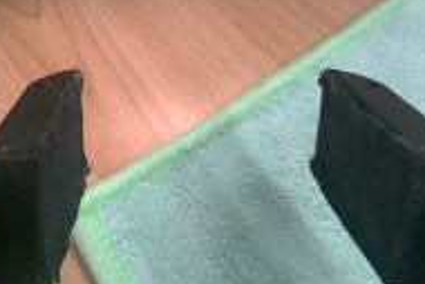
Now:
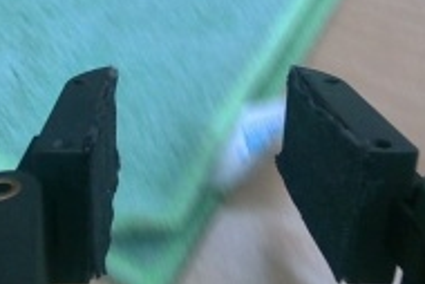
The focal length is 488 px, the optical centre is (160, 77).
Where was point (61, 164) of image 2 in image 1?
on the gripper
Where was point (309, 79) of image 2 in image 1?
on the gripper
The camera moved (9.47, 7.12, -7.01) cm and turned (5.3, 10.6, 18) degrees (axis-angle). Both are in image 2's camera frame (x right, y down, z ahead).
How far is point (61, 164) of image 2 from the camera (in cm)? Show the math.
Same point in image 1: it moves with the camera, so can't triangulate
Depth ≈ 7.1 cm
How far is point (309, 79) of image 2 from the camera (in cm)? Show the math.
Same point in image 1: it moves with the camera, so can't triangulate
Depth ≈ 9.3 cm
